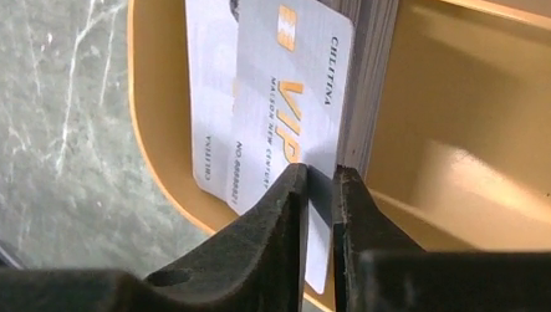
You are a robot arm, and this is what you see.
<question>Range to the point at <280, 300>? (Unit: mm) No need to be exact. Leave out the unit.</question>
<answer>83</answer>
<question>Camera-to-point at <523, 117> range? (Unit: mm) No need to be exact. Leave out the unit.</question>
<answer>142</answer>
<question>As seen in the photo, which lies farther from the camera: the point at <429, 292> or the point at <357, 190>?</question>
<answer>point at <357, 190></answer>
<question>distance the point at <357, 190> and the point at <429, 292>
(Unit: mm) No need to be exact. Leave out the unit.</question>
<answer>88</answer>
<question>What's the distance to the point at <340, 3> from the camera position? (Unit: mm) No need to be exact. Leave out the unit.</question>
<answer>139</answer>
